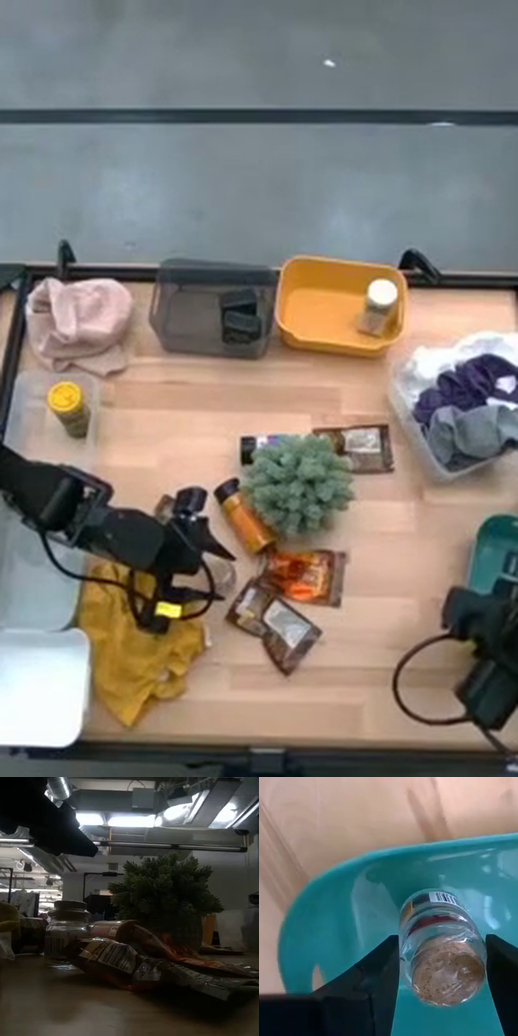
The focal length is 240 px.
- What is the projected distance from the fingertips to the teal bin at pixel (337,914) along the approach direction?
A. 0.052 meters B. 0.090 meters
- A. 0.052 meters
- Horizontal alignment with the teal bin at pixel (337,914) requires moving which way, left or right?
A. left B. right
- A. left
